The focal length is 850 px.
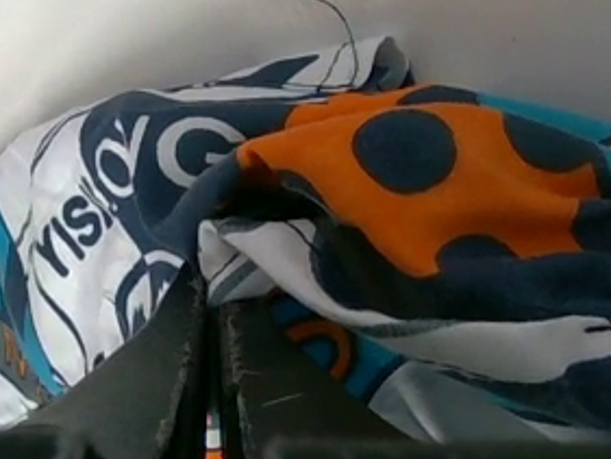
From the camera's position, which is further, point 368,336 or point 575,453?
point 368,336

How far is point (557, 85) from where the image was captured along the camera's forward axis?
17.5 centimetres

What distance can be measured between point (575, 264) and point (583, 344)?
0.015m

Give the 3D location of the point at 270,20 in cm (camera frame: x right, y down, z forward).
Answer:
(-0.9, -5.1, 21.1)

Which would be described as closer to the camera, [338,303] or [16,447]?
[16,447]

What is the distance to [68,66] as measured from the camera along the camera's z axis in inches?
10.36

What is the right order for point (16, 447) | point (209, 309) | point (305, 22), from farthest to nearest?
point (305, 22) > point (209, 309) > point (16, 447)

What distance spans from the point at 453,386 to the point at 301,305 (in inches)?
1.25

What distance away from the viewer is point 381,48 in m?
0.184

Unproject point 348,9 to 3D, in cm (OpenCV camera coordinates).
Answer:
(0.9, -5.0, 19.7)

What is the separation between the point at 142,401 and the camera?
94 millimetres

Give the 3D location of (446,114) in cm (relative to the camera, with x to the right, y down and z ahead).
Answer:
(2.6, -2.2, 16.7)

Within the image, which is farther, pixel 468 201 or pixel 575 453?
pixel 468 201

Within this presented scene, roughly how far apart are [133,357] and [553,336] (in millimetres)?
83

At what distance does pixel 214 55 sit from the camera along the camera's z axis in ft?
0.741

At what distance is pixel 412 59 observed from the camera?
192 millimetres

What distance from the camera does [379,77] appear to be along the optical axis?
18.4 centimetres

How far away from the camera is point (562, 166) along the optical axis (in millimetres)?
168

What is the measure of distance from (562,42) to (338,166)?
0.165ft

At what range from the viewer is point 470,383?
0.161 m

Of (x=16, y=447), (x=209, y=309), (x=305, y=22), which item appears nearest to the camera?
(x=16, y=447)

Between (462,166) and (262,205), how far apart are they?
0.039 metres

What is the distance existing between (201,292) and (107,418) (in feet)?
0.179
